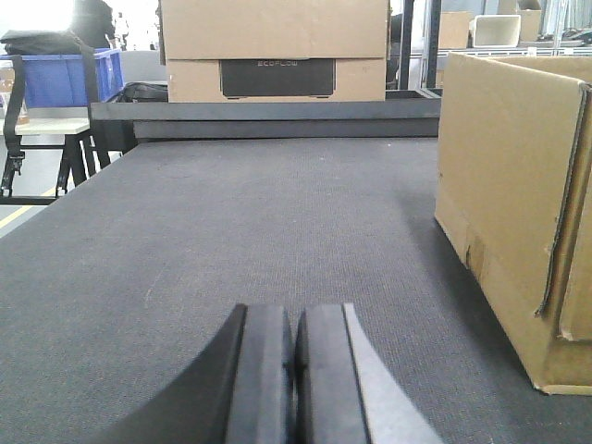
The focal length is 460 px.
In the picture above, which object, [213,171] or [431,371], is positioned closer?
[431,371]

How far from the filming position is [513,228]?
0.326 m

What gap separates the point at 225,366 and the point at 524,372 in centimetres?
30.8

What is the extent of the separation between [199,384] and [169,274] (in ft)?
1.294

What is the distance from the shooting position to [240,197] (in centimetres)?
66.6

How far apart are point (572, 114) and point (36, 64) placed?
1.671 metres

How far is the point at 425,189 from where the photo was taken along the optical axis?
26.98 inches

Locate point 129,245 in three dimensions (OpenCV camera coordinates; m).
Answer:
(-0.176, 0.050, 0.521)

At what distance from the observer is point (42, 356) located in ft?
1.126

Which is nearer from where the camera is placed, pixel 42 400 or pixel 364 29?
pixel 42 400

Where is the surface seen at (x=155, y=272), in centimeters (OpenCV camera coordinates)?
(-13.0, 7.1, 46.1)

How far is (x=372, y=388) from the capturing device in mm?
75

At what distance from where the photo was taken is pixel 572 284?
0.266 metres

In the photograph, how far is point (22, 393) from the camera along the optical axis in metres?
0.308

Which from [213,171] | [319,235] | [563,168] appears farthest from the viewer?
[213,171]

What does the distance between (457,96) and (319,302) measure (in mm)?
252

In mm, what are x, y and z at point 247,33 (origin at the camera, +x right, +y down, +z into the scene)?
(-80, -359, 979)

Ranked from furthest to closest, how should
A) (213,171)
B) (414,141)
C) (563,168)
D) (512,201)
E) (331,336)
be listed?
(414,141), (213,171), (512,201), (563,168), (331,336)

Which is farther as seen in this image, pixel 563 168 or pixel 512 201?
pixel 512 201

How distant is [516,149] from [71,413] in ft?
1.121

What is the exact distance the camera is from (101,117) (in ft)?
3.309

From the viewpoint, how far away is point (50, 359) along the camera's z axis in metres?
0.339

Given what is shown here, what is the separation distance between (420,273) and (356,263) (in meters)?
0.063
